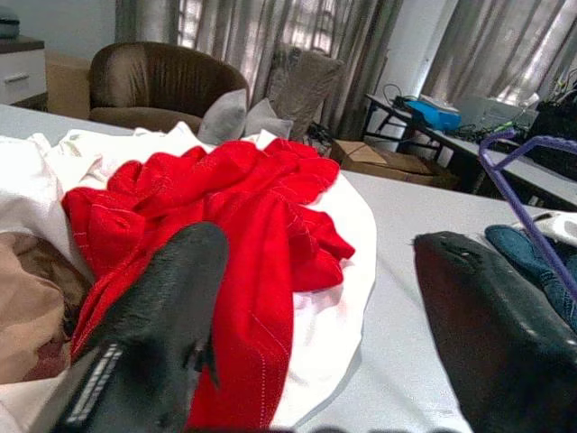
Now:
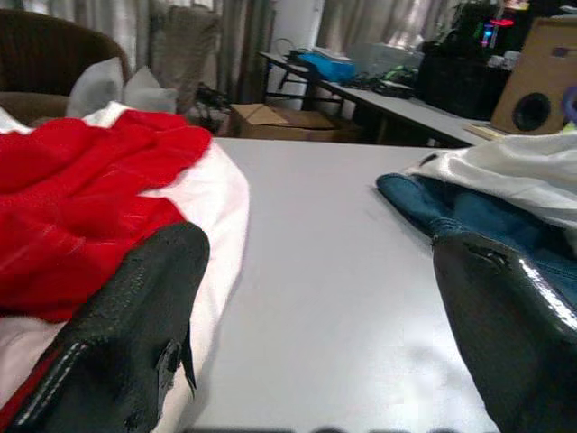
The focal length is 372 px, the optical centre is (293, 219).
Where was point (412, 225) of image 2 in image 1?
[521, 275]
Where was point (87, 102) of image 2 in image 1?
[218, 124]
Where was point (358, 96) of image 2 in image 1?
[463, 147]
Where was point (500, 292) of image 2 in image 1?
on the gripper
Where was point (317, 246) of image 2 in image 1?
hidden
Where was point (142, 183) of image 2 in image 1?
[298, 198]
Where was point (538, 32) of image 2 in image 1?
out of view
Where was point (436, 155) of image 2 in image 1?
[550, 215]
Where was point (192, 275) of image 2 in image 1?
on the gripper
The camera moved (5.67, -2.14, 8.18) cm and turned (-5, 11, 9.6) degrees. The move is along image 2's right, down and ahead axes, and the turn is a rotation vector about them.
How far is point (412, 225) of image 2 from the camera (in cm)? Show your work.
In image 1: (521, 275)
Lens distortion: small
Corrected for the turn = (521, 275) rotated by (5, -11, -9.6) degrees = (434, 209)
Disparity in x = 434 − 412 = 22 px
Pixels from centre = 434 − 293 = 141 px
Depth = (focal length × move right − pixels from centre × move ahead) / disparity = (372 × 5.67 − 141 × 8.18) / 22 = (2109.24 − 1153.38) / 22 = 955.86 / 22 = 43.4 cm
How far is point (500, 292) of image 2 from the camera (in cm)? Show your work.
In image 1: it moves with the camera, so can't triangulate
Depth by eye ≈ 7.2 cm
